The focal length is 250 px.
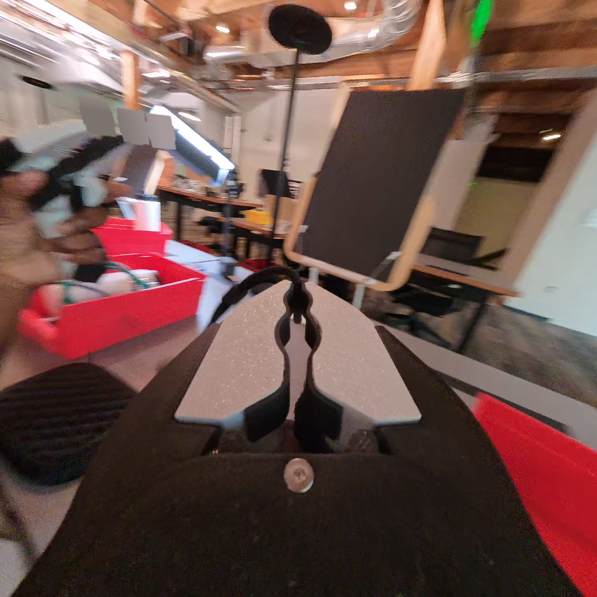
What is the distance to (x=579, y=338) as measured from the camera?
333.1cm

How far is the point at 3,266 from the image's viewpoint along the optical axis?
0.23m

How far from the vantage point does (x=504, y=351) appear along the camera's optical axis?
252.5 centimetres

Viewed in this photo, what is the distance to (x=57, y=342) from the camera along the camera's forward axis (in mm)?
387

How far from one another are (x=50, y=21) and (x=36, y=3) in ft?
3.81

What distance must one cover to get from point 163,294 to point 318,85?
218.93 inches

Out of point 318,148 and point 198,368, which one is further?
point 318,148

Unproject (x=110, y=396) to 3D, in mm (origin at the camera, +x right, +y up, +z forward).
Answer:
(-253, -130, 339)

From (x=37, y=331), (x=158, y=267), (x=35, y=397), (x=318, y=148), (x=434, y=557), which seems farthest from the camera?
(x=318, y=148)

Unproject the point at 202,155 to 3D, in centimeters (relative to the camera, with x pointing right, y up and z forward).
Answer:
(-33.6, 49.9, 88.7)

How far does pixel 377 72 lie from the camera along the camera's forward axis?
13.771 ft

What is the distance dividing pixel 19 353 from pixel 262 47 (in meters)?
4.39

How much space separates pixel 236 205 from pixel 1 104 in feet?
16.71

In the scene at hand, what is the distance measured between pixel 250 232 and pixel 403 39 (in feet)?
11.42

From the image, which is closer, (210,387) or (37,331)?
(210,387)

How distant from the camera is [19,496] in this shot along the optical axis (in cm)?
24.1

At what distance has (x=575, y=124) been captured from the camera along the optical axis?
156.54 inches

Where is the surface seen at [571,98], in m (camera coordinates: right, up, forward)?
(4.342, 3.192, 4.082)

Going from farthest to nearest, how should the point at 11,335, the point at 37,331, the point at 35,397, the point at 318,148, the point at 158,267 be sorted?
the point at 318,148 > the point at 158,267 > the point at 37,331 > the point at 35,397 > the point at 11,335

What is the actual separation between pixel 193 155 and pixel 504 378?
1.13m

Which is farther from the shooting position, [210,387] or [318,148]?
[318,148]

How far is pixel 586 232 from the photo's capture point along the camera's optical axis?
336.8 cm

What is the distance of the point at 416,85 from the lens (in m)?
2.34
